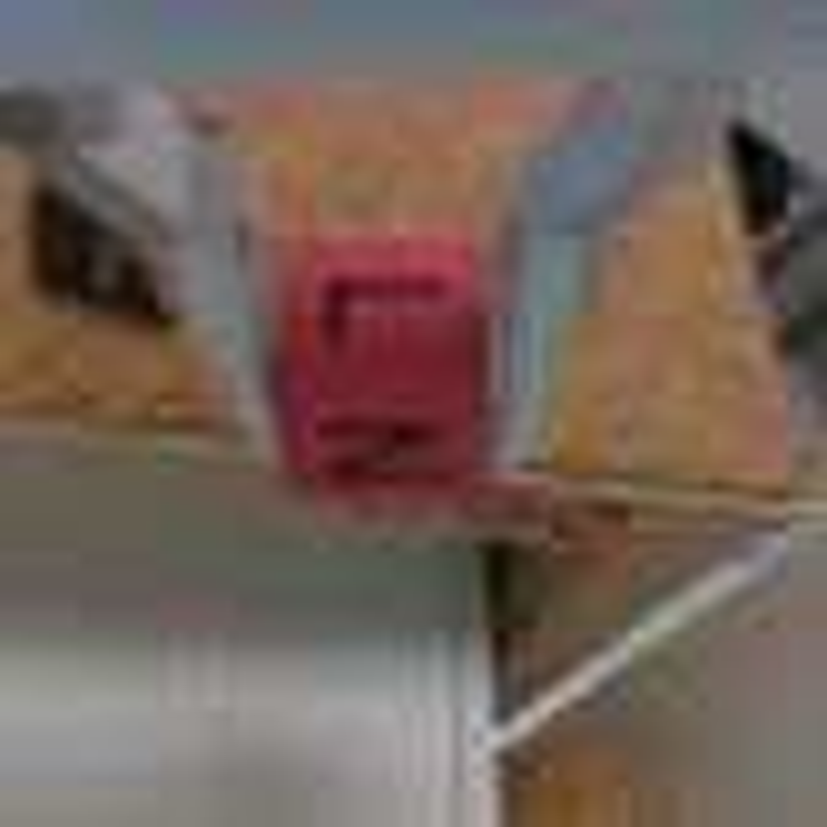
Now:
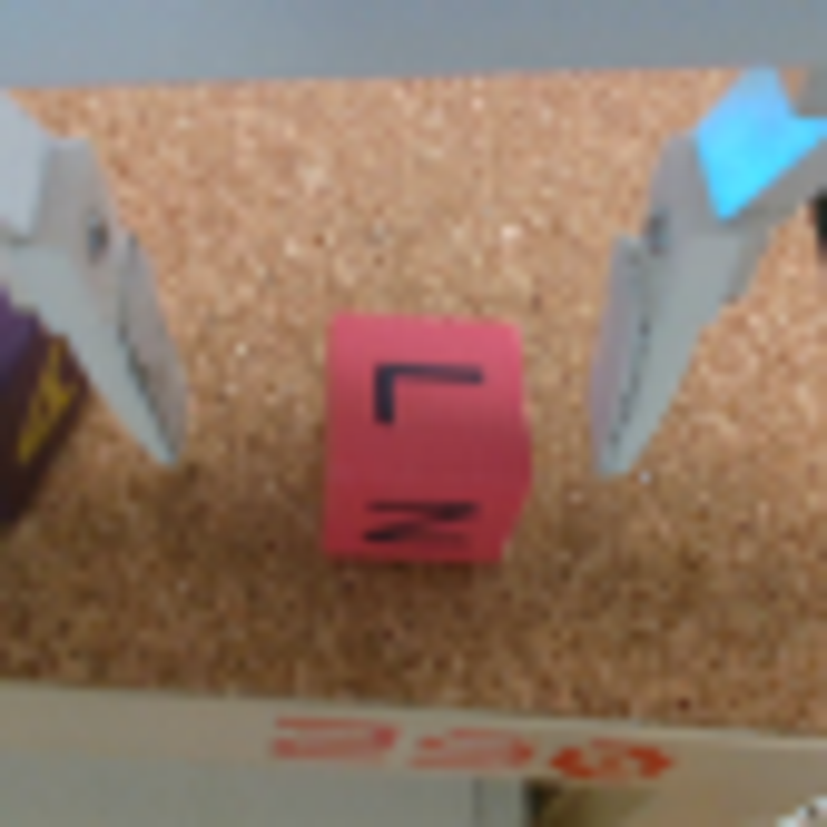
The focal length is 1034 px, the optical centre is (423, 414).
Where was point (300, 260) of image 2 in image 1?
[355, 145]
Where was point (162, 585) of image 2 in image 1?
hidden
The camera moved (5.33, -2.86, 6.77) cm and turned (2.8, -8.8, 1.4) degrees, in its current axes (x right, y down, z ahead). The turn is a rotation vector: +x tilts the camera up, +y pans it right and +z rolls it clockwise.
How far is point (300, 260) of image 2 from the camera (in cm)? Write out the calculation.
Match in image 1: (355, 145)
Lens distortion: small
Corrected for the turn = (355, 145) rotated by (-2.8, 8.8, -1.4) degrees = (508, 198)
Disparity in x = 508 - 300 = 208 px
Pixels from centre = 508 - 423 = 85 px
Depth = (focal length * move right - pixels from centre * move ahead) / disparity = (1034 * 5.33 - 85 * 6.77) / 208 = (5511.22 - 575.45) / 208 = 4935.77 / 208 = 23.7 cm
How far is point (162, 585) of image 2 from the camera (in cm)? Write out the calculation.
Match in image 1: hidden, so can't triangulate
Depth ≈ 19.3 cm
